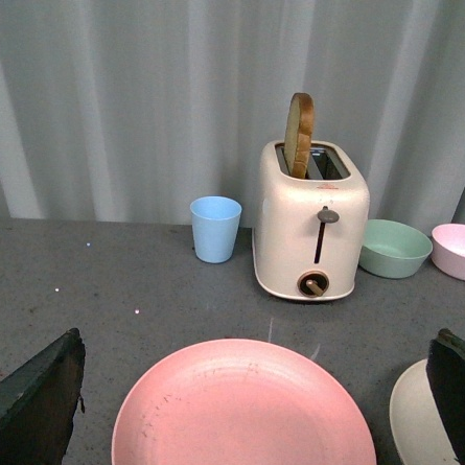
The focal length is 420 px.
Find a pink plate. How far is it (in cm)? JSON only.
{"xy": [232, 420], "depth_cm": 40.2}
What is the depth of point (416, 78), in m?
0.61
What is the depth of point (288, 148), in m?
0.56
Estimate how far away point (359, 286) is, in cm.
59.6
